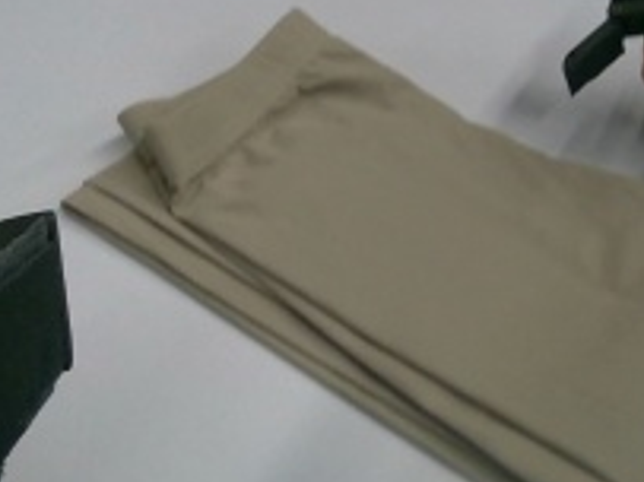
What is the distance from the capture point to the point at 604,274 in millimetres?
298

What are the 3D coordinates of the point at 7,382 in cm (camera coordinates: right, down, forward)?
(-3.3, 1.5, 7.5)

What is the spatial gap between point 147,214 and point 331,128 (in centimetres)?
10.4

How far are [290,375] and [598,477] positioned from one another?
0.11 m

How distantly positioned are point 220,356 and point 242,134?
0.11 meters

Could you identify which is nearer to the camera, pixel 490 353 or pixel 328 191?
pixel 490 353

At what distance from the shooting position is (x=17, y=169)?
0.29 metres

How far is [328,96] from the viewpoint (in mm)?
347

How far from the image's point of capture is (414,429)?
0.24 meters

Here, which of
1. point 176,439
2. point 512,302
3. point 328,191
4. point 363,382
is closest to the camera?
point 176,439

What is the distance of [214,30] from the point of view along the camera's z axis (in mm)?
401

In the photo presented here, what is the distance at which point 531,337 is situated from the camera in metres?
0.27

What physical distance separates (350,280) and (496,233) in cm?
7.9

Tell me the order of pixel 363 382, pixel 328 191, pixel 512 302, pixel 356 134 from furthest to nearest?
pixel 356 134 > pixel 328 191 > pixel 512 302 > pixel 363 382

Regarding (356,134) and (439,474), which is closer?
(439,474)

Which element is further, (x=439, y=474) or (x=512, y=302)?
(x=512, y=302)

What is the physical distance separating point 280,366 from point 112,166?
0.382ft

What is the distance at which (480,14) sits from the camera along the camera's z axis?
1.591ft

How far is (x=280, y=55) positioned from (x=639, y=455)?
0.23 metres

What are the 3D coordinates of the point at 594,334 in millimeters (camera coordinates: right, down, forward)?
(108, 37, 273)

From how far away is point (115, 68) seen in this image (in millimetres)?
357

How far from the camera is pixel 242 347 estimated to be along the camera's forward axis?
0.826 ft

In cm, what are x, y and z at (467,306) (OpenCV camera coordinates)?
(5.7, 2.5, 27.2)
